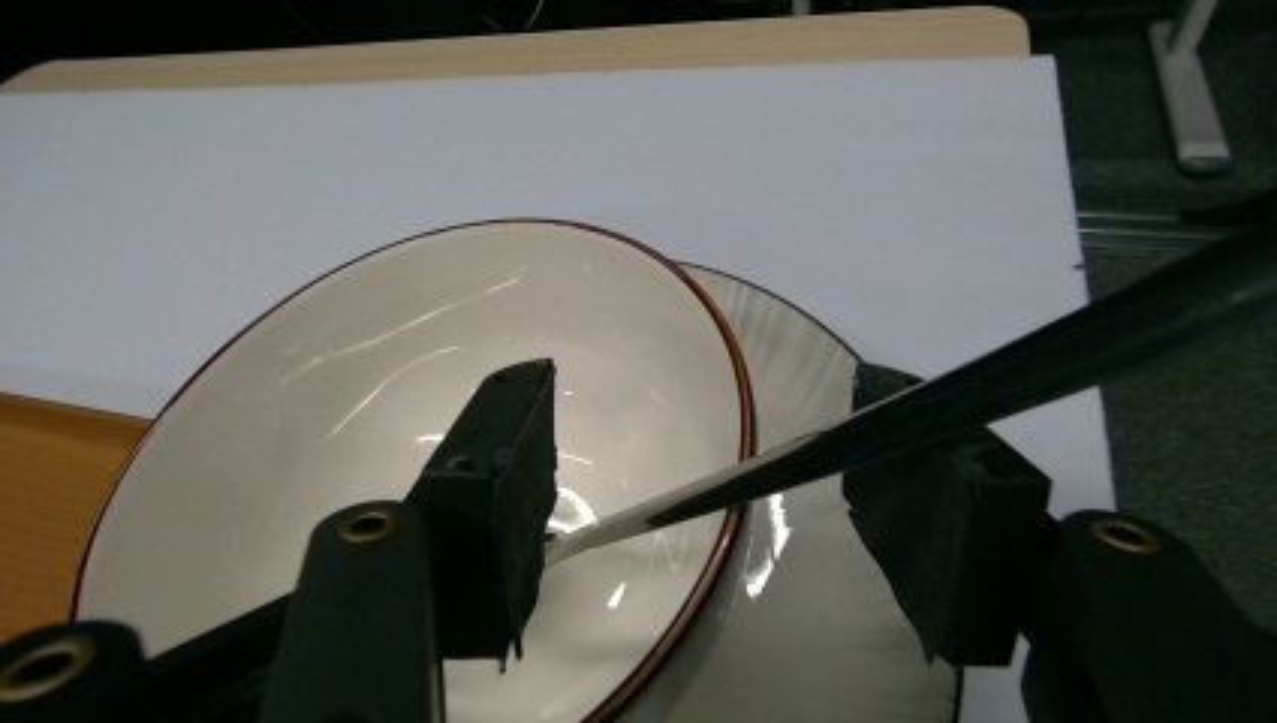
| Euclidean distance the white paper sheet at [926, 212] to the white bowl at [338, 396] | 7.5 inches |
